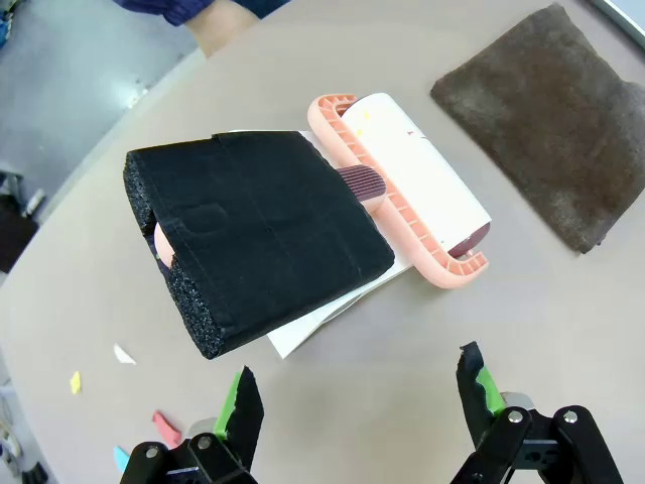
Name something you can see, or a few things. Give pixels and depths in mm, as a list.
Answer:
- white roll (419,187): 179 mm
- thick black foam handle (257,236): 119 mm

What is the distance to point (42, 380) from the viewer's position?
0.910 feet

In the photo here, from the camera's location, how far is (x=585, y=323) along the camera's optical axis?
20.8cm

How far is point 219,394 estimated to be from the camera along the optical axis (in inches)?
9.63

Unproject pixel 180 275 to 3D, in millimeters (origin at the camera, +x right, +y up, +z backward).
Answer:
(-45, -4, -104)

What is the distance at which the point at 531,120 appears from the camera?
22.2 centimetres

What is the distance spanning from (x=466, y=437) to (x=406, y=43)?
29.7 cm

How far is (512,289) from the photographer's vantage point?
0.722ft

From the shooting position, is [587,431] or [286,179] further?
[286,179]

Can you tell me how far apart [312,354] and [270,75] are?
8.68 inches

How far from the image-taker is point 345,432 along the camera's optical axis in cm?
22.7

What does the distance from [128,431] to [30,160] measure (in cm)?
130.0

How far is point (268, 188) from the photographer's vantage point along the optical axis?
131mm

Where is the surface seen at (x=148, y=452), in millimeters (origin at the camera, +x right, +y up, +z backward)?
(-50, -52, -82)

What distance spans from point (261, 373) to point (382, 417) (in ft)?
0.288

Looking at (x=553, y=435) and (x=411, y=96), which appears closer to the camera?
(x=553, y=435)

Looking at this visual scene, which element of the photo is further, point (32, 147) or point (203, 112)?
point (32, 147)

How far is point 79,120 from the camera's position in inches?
40.52
